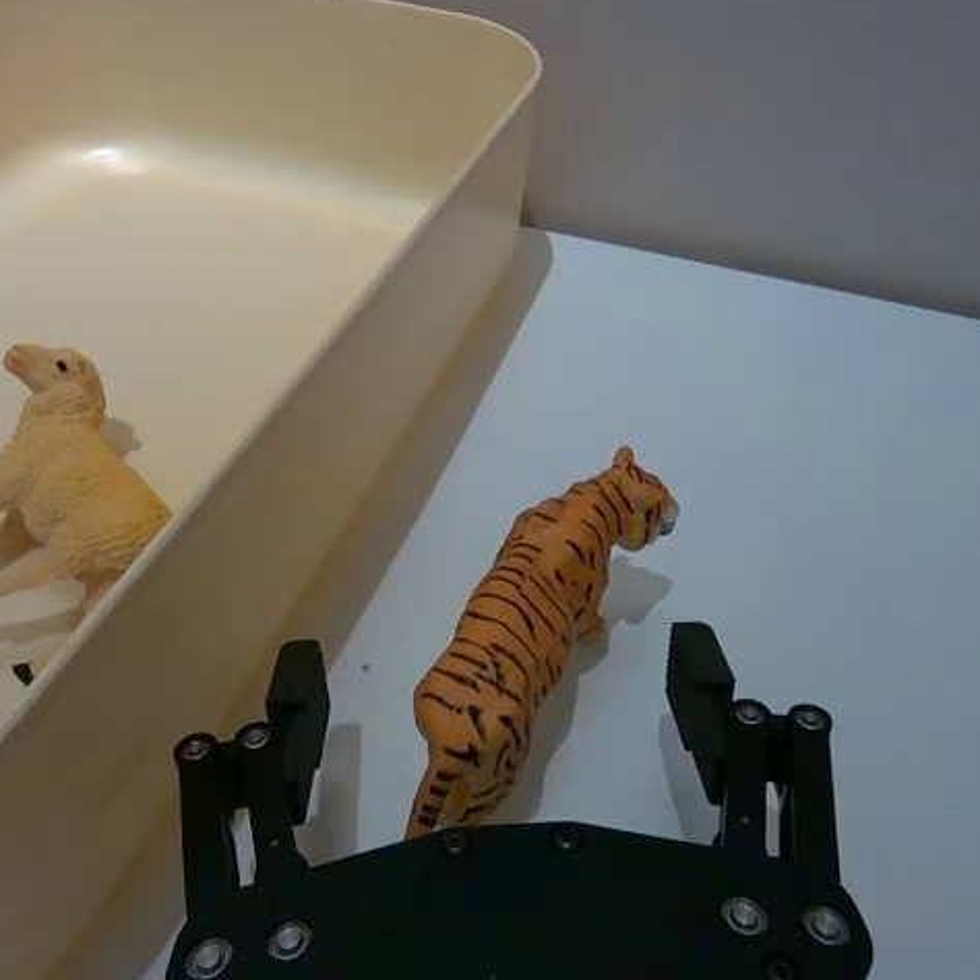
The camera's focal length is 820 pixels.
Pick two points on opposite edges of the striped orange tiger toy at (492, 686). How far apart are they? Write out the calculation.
Actual span: about 9.4 cm
Edge pixels: (408, 823), (633, 460)
Apparent span = sqrt((633 - 408)^2 + (823 - 460)^2) = 427 px
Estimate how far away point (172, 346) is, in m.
0.296
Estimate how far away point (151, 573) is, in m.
0.134
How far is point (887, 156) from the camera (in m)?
0.288
